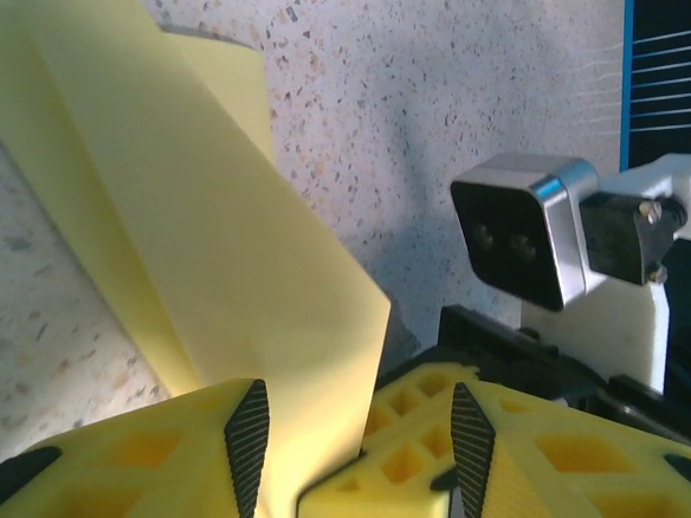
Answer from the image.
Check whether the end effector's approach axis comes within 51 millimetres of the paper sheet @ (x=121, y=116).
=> no
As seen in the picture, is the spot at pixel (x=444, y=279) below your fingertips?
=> no
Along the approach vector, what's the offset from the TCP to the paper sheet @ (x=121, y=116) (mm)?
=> about 29 millimetres
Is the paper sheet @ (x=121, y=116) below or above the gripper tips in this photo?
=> above
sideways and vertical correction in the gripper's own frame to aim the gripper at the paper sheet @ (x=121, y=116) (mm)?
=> left 51 millimetres, up 51 millimetres
